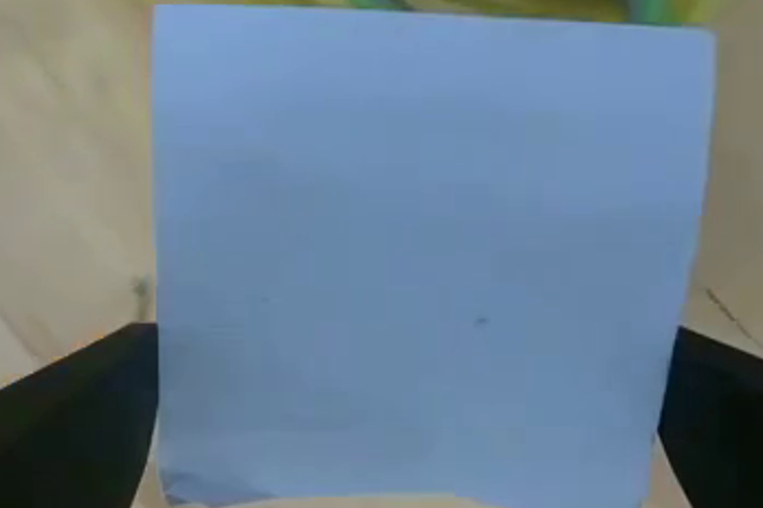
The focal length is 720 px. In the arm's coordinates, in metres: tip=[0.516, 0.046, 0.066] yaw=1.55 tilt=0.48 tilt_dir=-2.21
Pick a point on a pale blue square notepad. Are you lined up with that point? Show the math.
Pale blue square notepad: pixel (429, 258)
Spot straight below the gripper: (410, 351)
Error right in the image ≈ 0.006 m
Error up in the image ≈ 0.015 m
Image right, in the arm's axes = (cos(yaw), sin(yaw)) = (cos(1.55), sin(1.55)) = (0.021, 1.000)
Image up, in the arm's axes = (-sin(yaw), cos(yaw)) = (-1.000, 0.021)
Move = error right * image right + error up * image up = 0.006 * (0.021, 1.000) + 0.015 * (-1.000, 0.021) = (-0.015, 0.006) m
Target = tip + move = (0.516, 0.046) + (-0.015, 0.006) = (0.501, 0.052) m
Distance to move = sqrt((-0.015)^2 + 0.006^2) = 0.016 m
Lined up (within 0.02 m)? 0.016 < 0.02, so yes
